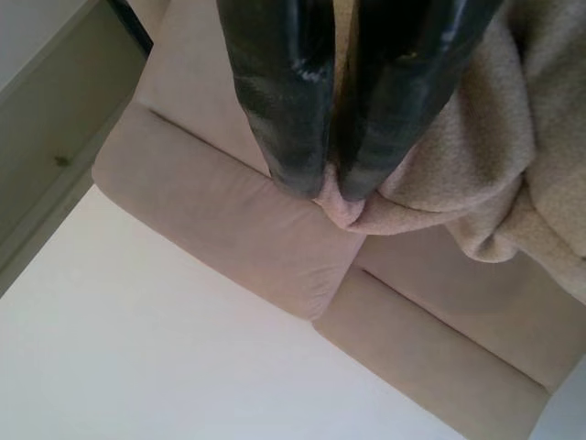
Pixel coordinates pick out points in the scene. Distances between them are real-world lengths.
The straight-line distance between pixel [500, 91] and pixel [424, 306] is 33.9 inches.
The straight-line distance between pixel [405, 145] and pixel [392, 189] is 1.2 inches.
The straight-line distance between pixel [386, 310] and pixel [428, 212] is 32.6 inches.
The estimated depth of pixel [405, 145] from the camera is 2.7 inches.
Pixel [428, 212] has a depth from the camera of 3.7 inches.
